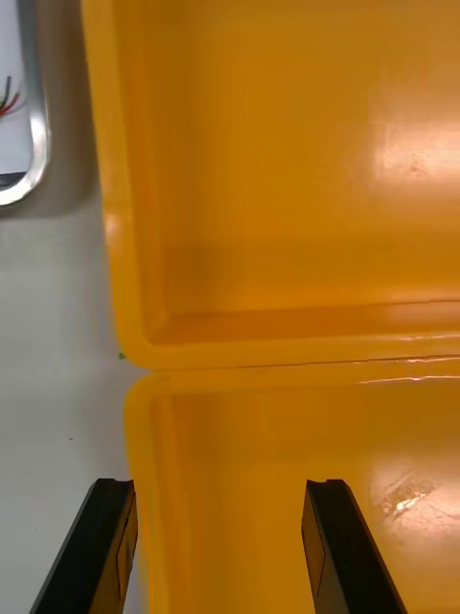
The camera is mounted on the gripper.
distance from camera to the table at column 57, row 336? I need it in m. approx. 0.278 metres
distance from camera to pixel column 130, row 150? I need it in m. approx. 0.204 metres
distance from camera to pixel column 319, row 363? I need it in m. approx. 0.213 metres
distance from camera to pixel column 157, row 106? I need it in m. approx. 0.252 metres
distance from camera to pixel column 431, row 339? I need it in m. approx. 0.209 metres
distance from camera to pixel column 296, row 536? I need it in m. approx. 0.304 metres
